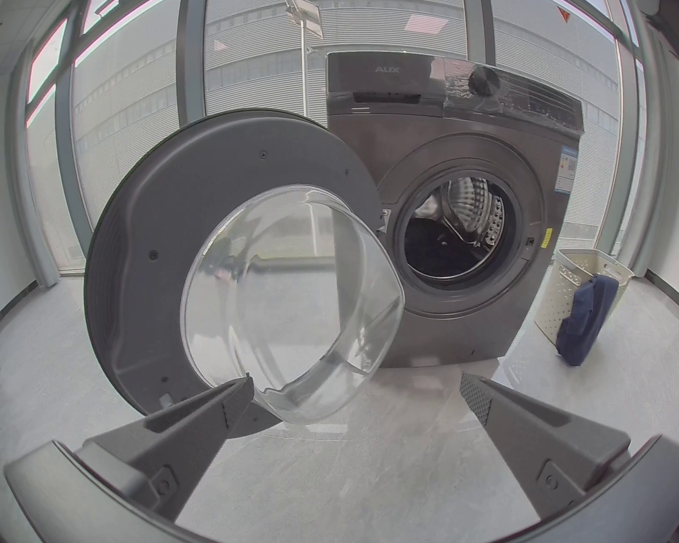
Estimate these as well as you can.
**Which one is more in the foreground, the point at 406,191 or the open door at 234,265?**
open door at 234,265

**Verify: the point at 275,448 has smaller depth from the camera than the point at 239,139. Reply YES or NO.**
NO.

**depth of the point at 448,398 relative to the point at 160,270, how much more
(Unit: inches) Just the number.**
16.6

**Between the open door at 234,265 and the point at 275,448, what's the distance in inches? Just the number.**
22.2

